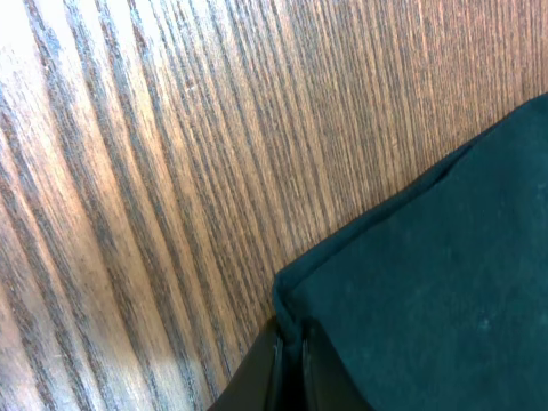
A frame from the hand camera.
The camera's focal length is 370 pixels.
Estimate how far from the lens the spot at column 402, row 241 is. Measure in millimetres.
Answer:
98 mm
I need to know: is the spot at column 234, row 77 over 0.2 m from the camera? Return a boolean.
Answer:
false
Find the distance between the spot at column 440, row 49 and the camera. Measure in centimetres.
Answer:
9.7 cm
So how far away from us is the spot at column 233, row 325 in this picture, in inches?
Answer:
3.7 in
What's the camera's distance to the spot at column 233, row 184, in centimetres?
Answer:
8.8 cm
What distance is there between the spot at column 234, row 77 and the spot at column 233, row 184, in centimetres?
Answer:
2.4 cm
